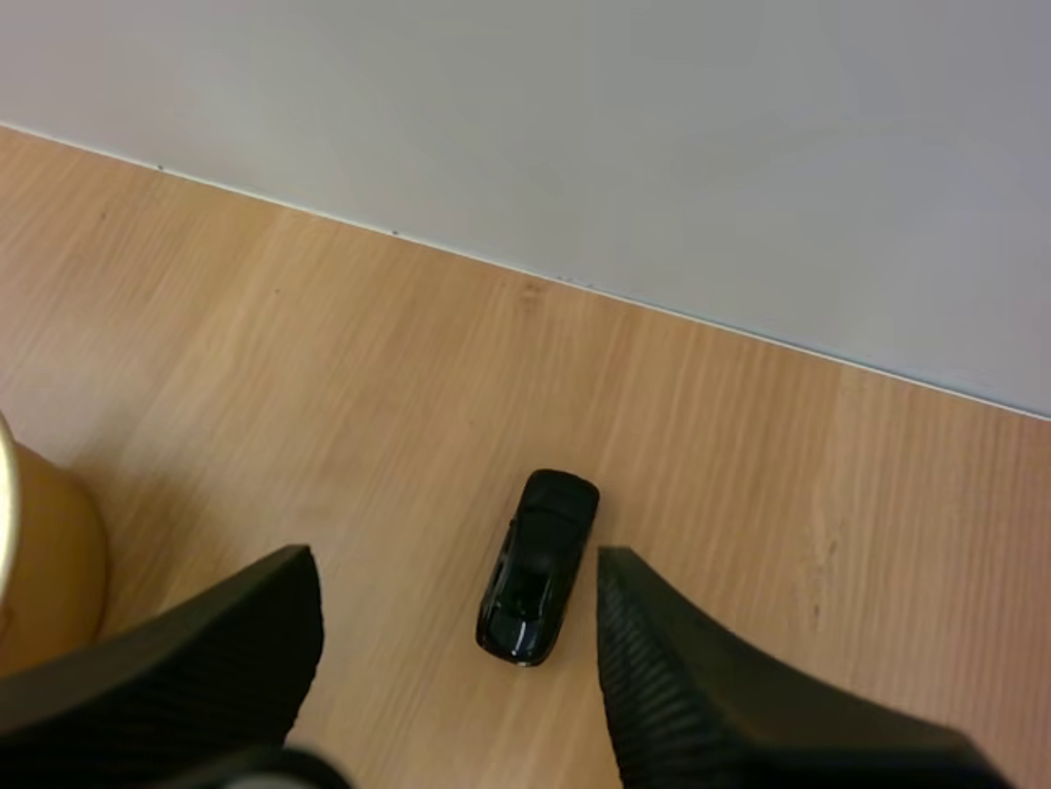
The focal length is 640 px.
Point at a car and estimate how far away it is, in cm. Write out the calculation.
Pixel: (537, 567)
Opposite edges: (507, 659), (565, 472)
Apparent size = sqrt((565 - 507)^2 + (659 - 472)^2) = 196 px
True size ≈ 6.6 cm
Depth = focal length * true size / apparent size = 640 * 6.6 / 196 = 21.6 cm
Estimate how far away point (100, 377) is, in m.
0.282
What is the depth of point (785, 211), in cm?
18.9
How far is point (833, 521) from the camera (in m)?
0.228
